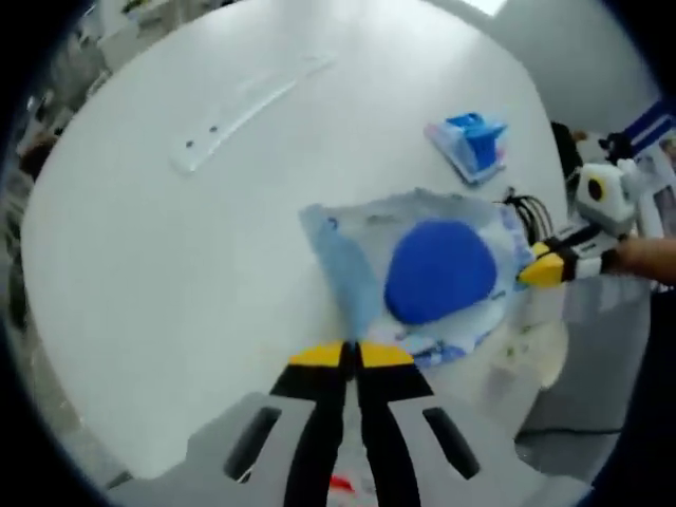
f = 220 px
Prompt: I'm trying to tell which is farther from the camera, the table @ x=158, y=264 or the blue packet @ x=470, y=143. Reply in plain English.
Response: The blue packet, I'd say.

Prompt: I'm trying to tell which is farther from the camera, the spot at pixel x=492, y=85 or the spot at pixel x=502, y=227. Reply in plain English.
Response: The spot at pixel x=492, y=85, I'd say.

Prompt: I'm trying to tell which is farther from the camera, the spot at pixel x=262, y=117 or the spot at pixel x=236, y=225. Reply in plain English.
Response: The spot at pixel x=262, y=117, I'd say.

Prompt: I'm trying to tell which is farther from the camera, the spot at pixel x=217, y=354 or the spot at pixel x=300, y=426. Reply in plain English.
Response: The spot at pixel x=217, y=354, I'd say.

